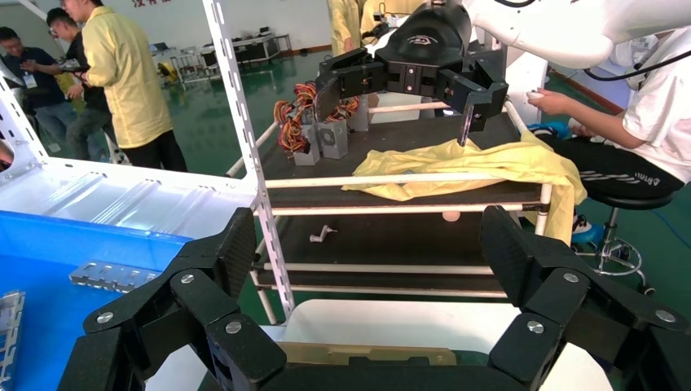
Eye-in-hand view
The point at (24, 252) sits 505 mm from the camera.
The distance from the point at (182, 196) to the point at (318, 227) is 1034 mm.
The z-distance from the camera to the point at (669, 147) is 1270 mm.
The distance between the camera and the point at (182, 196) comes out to 671 mm.
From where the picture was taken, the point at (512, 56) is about 1824 mm away.
